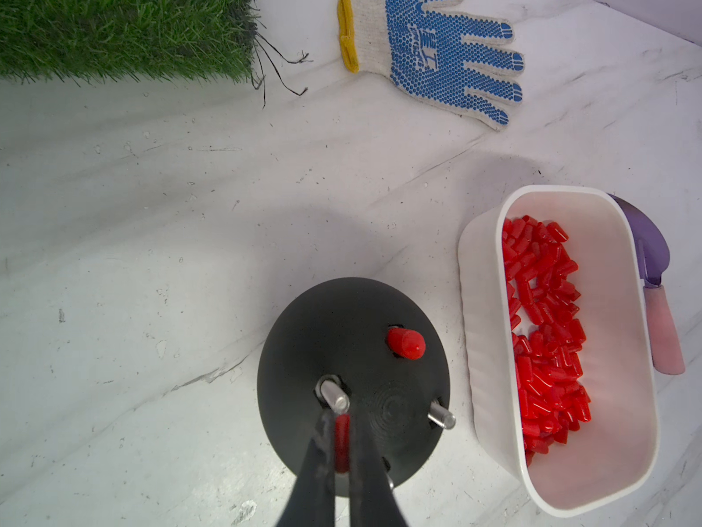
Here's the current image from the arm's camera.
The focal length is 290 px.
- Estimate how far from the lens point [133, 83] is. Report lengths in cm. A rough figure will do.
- Approximately 22 cm
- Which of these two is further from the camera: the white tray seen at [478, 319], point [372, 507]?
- The white tray seen at [478, 319]
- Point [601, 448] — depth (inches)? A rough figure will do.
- Approximately 11 in
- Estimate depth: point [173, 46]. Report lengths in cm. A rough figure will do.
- Approximately 20 cm
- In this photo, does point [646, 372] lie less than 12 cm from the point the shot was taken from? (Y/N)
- N
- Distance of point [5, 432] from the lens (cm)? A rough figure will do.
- Approximately 18 cm
